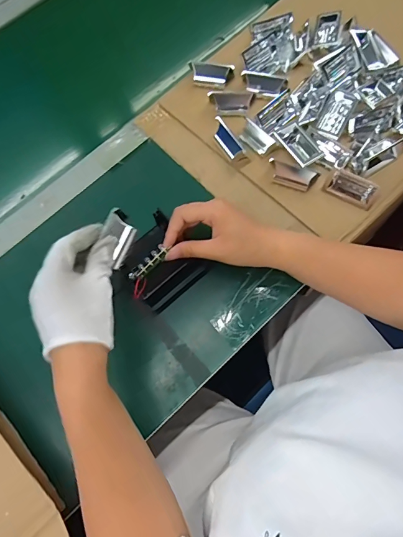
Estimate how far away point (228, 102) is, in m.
0.483
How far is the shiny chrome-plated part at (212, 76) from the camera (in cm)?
51.4
